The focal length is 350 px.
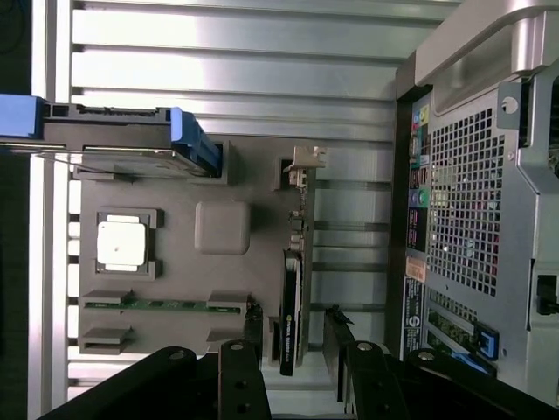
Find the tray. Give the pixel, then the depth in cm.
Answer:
[254,175], 32.4 cm

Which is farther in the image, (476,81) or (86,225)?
(86,225)

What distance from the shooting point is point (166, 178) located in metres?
0.320

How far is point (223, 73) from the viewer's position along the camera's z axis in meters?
0.326

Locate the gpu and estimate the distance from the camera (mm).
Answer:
(293, 290), 251 mm

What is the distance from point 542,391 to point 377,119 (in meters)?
0.244

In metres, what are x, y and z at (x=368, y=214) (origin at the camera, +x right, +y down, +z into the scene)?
(0.087, 0.001, 0.334)

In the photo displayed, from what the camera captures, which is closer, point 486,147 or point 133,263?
point 486,147

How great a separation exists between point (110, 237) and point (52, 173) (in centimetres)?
8.9

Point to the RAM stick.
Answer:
(162, 304)

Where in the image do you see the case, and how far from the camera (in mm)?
[472, 201], 220 mm

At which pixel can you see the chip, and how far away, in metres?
(120,244), 0.305 metres

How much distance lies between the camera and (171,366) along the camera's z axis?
92 mm

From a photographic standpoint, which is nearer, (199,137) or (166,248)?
(199,137)

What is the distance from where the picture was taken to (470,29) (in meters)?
0.201

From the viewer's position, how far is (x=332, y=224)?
13.14 inches

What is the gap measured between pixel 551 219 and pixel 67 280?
37.6 centimetres

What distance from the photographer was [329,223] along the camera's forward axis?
0.334m

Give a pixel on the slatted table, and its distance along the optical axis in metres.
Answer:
(219,52), 0.325 metres

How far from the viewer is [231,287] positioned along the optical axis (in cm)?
32.7

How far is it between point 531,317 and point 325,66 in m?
0.262

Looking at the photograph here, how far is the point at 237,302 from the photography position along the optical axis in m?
0.303

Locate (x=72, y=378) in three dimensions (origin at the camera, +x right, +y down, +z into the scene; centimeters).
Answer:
(-20.2, 16.1, 33.3)
